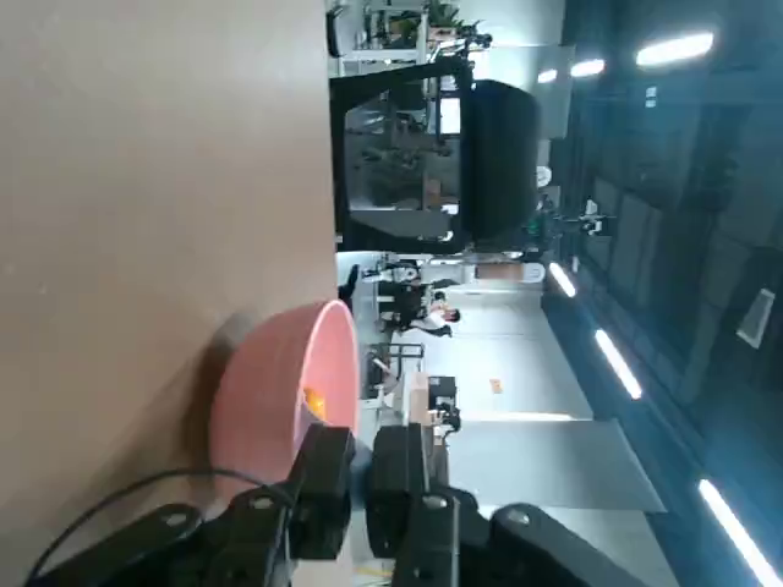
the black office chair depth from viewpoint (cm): 122.9
